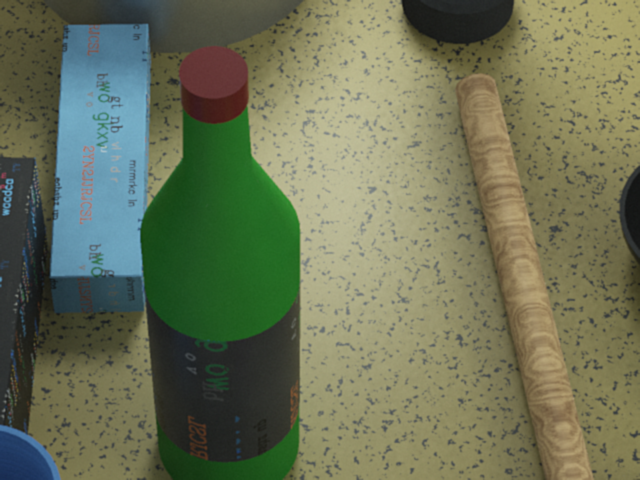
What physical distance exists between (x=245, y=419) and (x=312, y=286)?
16.3 centimetres

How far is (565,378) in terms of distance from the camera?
123.2 cm

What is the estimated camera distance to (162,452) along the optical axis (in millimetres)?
1212

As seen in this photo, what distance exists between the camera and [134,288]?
1.26 m

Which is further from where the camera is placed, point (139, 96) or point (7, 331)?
point (139, 96)

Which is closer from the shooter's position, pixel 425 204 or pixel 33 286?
pixel 33 286

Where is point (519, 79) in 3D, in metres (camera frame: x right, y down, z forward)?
(0.121, -0.097, 1.388)

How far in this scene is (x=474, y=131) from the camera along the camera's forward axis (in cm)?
133.4

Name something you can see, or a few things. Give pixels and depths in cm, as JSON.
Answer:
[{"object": "box", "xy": [101, 169], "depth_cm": 129.8}]

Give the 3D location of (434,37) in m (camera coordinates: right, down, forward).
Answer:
(0.070, -0.124, 1.400)

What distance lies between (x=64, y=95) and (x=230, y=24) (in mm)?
119

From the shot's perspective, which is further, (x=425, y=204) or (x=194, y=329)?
(x=425, y=204)

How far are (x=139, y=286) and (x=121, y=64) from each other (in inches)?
6.07

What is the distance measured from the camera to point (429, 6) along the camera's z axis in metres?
1.38

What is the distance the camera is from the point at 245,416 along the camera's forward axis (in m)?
1.15

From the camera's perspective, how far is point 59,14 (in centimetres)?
141.3

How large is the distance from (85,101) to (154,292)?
0.889 feet

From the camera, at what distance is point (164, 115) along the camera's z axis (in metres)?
1.37
